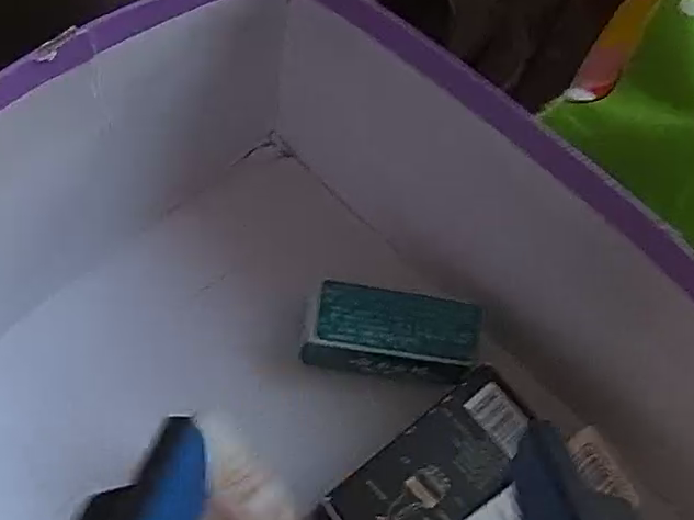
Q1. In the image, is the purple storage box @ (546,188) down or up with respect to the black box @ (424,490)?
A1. up

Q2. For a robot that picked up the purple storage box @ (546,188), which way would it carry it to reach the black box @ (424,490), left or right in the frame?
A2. left

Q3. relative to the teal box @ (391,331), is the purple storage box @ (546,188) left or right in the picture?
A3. right

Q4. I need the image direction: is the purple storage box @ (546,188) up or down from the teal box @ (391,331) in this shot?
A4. up

